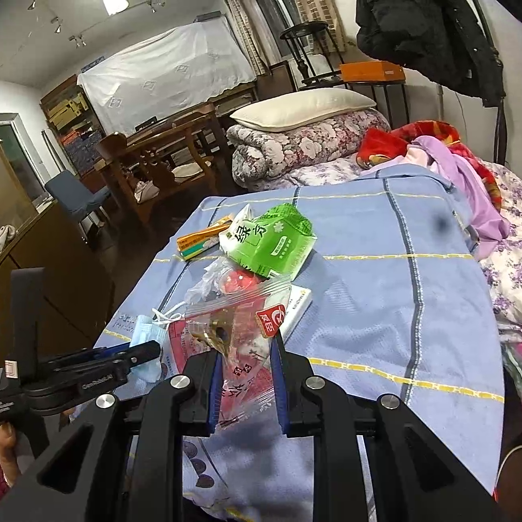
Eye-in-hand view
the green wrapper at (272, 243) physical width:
4 inches
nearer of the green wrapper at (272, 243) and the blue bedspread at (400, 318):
The blue bedspread
